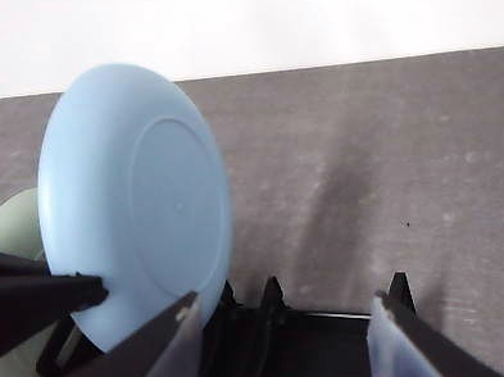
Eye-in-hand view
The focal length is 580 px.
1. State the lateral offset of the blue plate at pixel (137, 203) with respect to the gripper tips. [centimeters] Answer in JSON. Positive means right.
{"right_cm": -8.8}
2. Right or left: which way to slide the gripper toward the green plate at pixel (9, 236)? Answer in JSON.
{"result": "left"}
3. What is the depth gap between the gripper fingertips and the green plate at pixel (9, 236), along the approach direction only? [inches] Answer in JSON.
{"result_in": 11.5}
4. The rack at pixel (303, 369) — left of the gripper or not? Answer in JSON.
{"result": false}
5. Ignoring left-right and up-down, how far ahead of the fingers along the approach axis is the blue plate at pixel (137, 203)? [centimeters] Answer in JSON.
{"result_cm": 20.1}
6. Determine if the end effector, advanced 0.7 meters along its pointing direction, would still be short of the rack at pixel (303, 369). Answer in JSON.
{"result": false}
